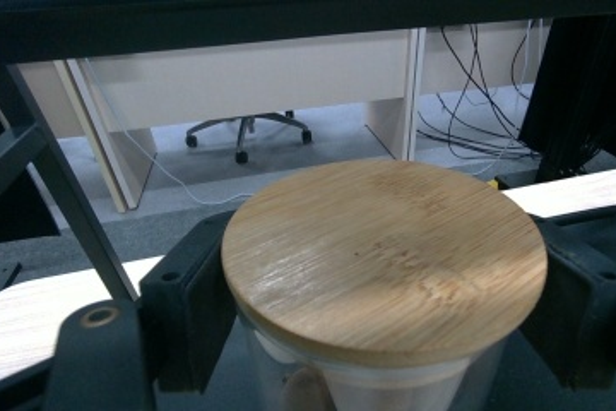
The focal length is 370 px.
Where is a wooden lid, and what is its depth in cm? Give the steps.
Position in the image: (384, 256)
Endpoints: (223, 264), (544, 264)
Size in pixels = 544 - 223 = 321 px
True size ≈ 5.4 cm
Depth = focal length * true size / size in pixels = 370 * 5.4 / 321 = 6.2 cm
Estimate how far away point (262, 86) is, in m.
1.36
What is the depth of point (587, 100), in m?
1.18
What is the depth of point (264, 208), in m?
0.08
